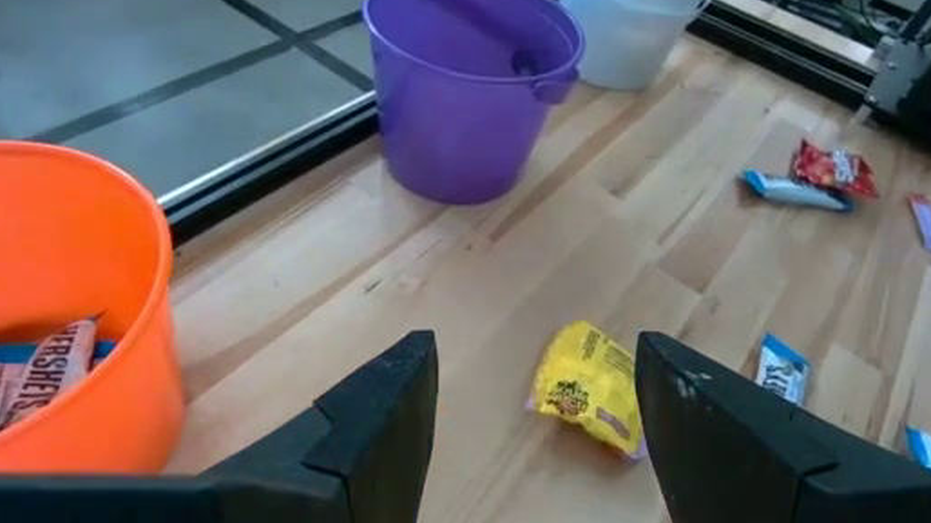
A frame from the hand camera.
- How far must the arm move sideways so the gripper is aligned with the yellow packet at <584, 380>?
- 41 mm right.
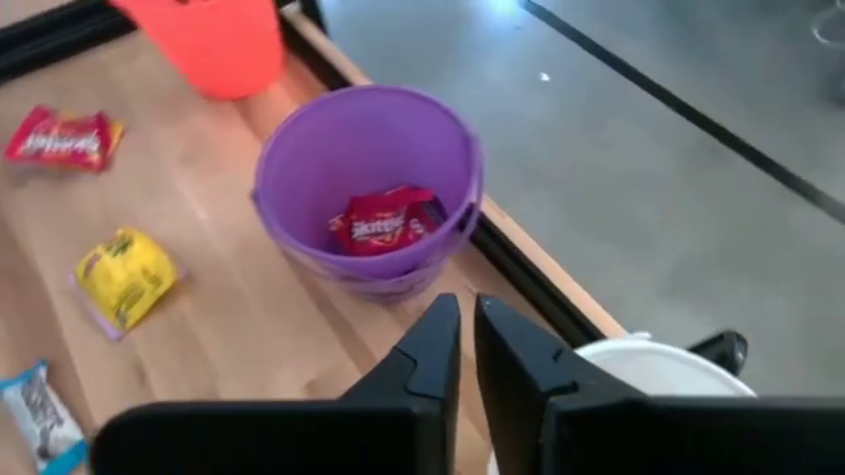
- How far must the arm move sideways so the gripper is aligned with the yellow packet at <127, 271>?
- 265 mm left.
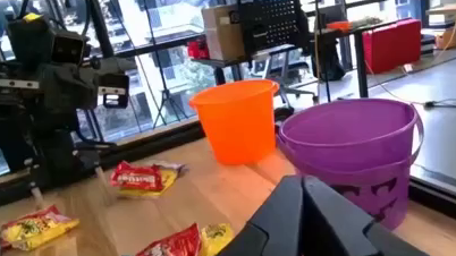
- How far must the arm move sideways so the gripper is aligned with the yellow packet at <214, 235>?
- 71 mm left.
